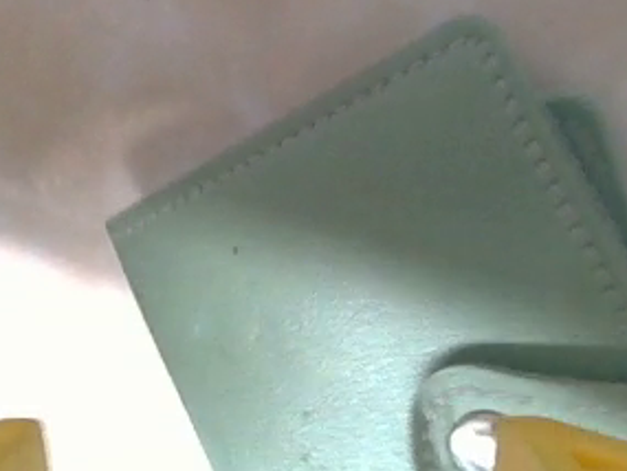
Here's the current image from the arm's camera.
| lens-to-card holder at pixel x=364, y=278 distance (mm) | 133 |
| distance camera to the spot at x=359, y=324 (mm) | 135 |
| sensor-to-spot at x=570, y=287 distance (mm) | 124 |
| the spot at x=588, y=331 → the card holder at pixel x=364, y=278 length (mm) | 32 |
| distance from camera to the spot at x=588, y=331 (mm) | 125 |
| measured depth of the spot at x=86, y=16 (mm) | 149 |
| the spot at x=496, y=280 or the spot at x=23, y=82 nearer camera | spot at x=496, y=280 |
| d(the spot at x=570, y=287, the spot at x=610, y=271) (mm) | 6 |
